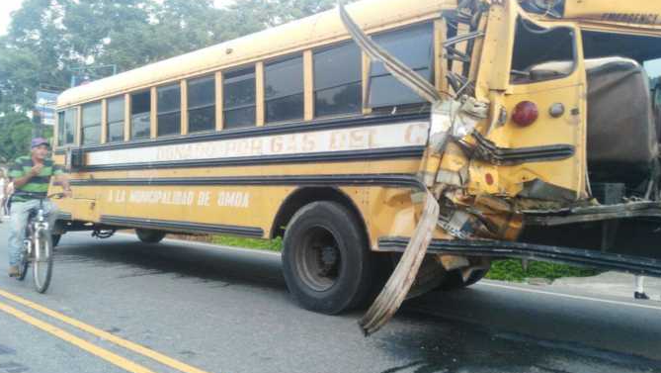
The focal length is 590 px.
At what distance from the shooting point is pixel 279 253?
9.79 m

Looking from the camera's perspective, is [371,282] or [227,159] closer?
[371,282]

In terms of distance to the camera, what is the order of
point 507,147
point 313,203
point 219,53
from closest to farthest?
1. point 507,147
2. point 313,203
3. point 219,53

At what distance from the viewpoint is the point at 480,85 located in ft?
14.1

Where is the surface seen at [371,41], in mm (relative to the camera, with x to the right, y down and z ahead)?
(314, -1125, 4536)

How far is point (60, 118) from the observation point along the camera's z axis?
9.38 meters

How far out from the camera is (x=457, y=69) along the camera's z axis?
175 inches

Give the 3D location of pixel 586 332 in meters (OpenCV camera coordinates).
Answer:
(2.12, 1.21, 4.87)

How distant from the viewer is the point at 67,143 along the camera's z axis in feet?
30.0

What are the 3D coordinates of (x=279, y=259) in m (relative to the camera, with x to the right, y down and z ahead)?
(-0.79, 1.13, 9.04)

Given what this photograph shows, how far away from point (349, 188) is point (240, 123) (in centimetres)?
174

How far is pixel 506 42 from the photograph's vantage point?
14.0 feet

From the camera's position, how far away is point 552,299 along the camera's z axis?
249 inches

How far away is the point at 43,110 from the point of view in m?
24.3

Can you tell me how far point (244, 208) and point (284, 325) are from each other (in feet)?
5.22

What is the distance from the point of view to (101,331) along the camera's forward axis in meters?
4.56

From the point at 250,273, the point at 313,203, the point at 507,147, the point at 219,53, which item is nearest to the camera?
the point at 507,147

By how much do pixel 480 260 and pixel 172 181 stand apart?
4008 millimetres

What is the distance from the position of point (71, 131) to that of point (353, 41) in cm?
575

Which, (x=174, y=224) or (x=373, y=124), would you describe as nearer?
(x=373, y=124)

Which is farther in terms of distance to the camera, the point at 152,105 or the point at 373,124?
the point at 152,105

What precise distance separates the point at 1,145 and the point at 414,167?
33.4 meters

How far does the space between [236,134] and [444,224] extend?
2.79 m
